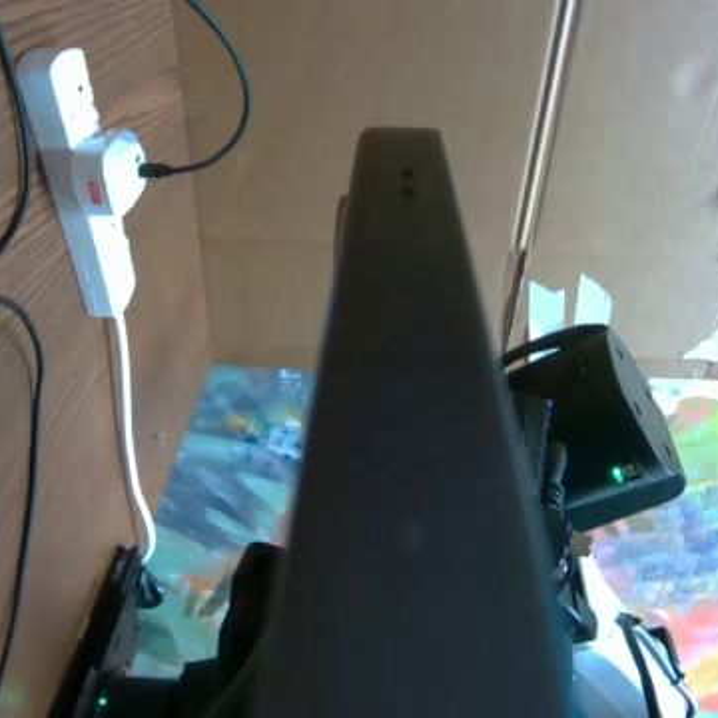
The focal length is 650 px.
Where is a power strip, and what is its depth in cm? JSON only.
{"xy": [90, 156], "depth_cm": 44.3}
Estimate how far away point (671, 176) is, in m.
0.813
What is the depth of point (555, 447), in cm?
21.8
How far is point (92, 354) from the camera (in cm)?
55.3
